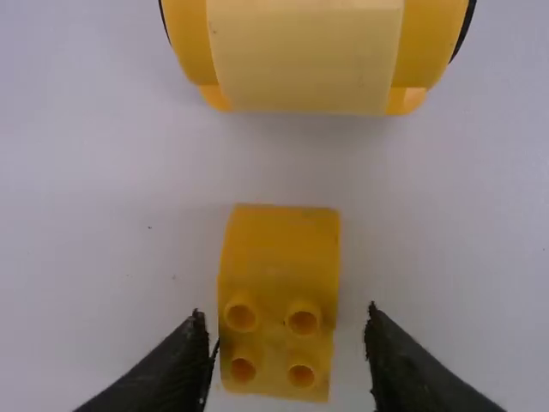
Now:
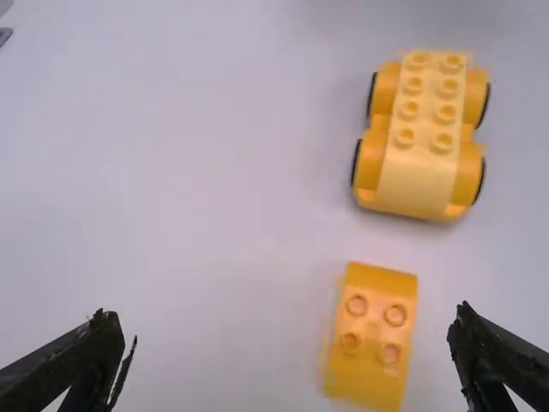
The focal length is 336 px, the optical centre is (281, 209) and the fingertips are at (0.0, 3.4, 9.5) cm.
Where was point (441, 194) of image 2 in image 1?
[374, 67]
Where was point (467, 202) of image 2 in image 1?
[433, 76]
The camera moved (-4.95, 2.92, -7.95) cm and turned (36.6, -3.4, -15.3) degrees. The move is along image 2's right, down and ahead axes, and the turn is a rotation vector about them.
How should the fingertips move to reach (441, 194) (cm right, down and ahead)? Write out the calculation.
In image 1: (374, 67)
Lens distortion: small
Corrected for the turn = (374, 67) rotated by (-36.6, 3.4, 15.3) degrees = (398, 320)
Parallax in y = 320 − 194 = 126 px
Pixels from centre = 320 − 209 = 111 px
Depth = (focal length × move down − pixels from centre × move ahead) / parallax = (336 × 2.92 − 111 × (-7.95)) / 126 = (981.12 − (-882.45)) / 126 = 1863.57 / 126 = 14.8 cm
Right of the camera = (x − centre x) × depth / focal length = (441 − 281) × 14.8 / 336 = 7.0 cm
Down from the camera = (y − centre y) × depth / focal length = (194 − 209) × 14.8 / 336 = -0.7 cm
From the fingertips = (right, down, depth) − fingertips = (7.0, -0.7, 14.8) − (0.0, 3.4, 9.5) = (7.0, -4.1, 5.3) cm
Between the fingers? no
